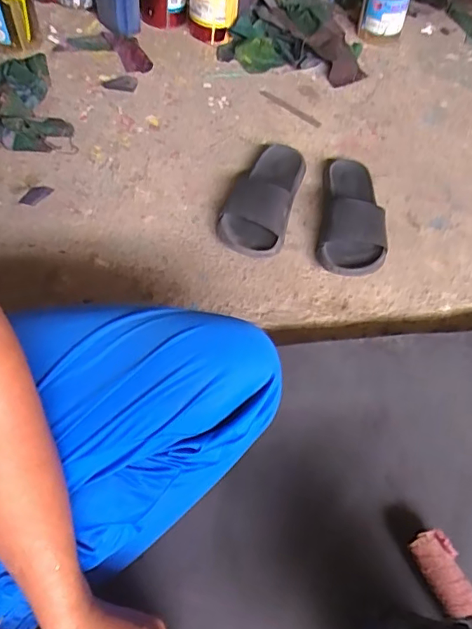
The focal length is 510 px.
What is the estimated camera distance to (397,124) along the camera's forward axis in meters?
1.046

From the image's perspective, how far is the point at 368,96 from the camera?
3.616 ft

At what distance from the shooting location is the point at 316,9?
1136 millimetres

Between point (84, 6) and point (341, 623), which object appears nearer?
point (341, 623)

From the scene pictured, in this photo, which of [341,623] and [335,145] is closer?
[341,623]

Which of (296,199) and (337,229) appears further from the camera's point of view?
(296,199)

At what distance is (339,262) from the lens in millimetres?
816

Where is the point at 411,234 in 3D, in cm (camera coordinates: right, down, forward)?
(31.7, -14.5, 90.2)

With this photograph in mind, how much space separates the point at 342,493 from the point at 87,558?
11.83 inches

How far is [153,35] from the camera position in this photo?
1.108m

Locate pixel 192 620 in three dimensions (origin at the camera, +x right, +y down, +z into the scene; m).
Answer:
(-0.044, 0.316, 0.531)

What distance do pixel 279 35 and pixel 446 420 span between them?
0.882m

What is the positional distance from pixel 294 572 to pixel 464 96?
104.4cm

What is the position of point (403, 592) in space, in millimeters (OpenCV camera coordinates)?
(185, 305, 557)

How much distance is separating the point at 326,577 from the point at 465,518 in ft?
0.590

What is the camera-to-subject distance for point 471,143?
102.9 centimetres

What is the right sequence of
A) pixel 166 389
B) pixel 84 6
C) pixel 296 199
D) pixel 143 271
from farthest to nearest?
pixel 84 6 > pixel 296 199 > pixel 143 271 > pixel 166 389

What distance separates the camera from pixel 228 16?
41.95 inches

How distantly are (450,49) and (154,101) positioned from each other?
73.3cm

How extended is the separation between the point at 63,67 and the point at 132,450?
848 mm

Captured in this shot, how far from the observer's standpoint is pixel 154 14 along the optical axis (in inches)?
43.11

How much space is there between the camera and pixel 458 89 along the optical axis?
1.126 m

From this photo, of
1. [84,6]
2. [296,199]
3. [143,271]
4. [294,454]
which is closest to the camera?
[294,454]
